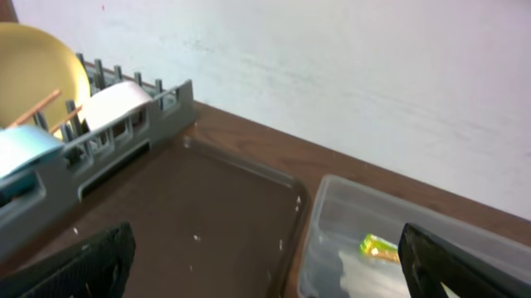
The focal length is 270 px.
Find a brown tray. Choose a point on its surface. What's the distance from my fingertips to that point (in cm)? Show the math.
Where the fingertips would meet: at (262, 246), depth ≈ 9.5 cm
Brown tray: at (212, 207), depth ≈ 42.4 cm
Forward = object depth - fingertip depth = 42.4 - 9.5 = 32.9 cm
Right of the fingertips ≈ -7.9 cm
Down from the fingertips ≈ 5.9 cm
Total distance = √(forward² + right² + down²) = √(32.9² + (-7.9)² + 5.9²) = 34.3 cm
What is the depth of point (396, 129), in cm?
54.3
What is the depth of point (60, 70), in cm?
45.1
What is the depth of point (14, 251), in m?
0.313
